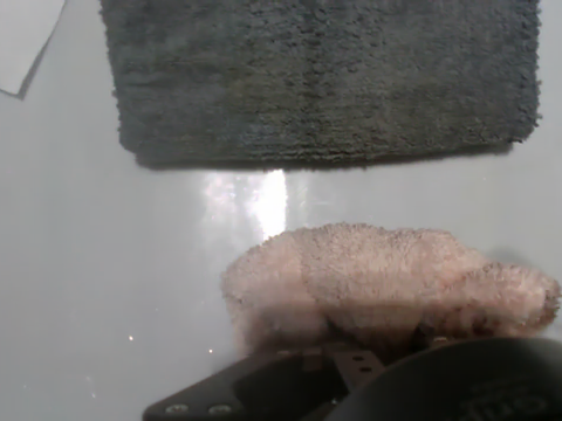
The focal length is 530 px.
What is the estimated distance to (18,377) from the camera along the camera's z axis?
0.845 feet

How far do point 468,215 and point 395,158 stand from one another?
0.155ft

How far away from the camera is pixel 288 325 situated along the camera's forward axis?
0.518ft

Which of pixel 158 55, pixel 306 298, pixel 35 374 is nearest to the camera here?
pixel 306 298

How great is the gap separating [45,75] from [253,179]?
0.119m

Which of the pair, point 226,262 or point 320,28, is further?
point 226,262

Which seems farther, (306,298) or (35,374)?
(35,374)

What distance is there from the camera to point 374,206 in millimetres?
269

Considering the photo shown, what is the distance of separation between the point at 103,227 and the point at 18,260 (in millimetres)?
44

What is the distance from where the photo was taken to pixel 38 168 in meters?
0.267

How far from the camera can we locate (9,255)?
263 mm

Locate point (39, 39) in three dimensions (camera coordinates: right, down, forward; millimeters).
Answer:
(-123, -87, 271)

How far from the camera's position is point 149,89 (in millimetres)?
229

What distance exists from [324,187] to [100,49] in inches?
5.32

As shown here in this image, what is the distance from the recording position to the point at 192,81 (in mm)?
229

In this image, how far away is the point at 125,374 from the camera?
0.259 metres

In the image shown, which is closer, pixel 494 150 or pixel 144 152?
pixel 144 152

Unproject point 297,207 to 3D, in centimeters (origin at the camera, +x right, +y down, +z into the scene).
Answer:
(0.9, -0.1, 26.9)

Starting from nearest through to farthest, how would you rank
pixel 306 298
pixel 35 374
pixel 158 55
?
pixel 306 298 → pixel 158 55 → pixel 35 374

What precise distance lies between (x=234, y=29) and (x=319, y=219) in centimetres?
10.0

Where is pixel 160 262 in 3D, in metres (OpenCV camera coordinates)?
(-0.060, 0.026, 0.265)

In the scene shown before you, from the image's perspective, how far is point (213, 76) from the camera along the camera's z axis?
0.751 feet

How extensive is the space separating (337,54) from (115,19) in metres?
0.095
